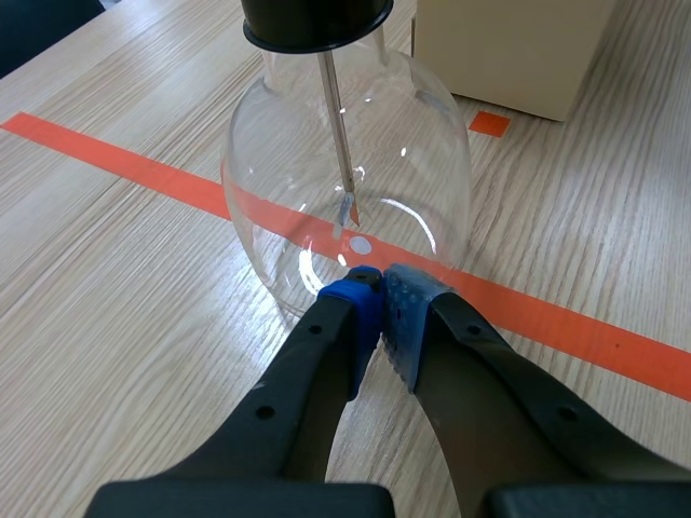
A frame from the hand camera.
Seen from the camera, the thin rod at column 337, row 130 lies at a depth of 12.1 centimetres.
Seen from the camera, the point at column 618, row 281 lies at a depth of 18.4 centimetres.
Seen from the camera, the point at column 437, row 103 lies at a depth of 14.0 centimetres.
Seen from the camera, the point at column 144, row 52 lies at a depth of 34.3 centimetres.
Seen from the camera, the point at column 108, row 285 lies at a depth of 21.3 centimetres.
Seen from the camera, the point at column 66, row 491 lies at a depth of 16.1 centimetres.
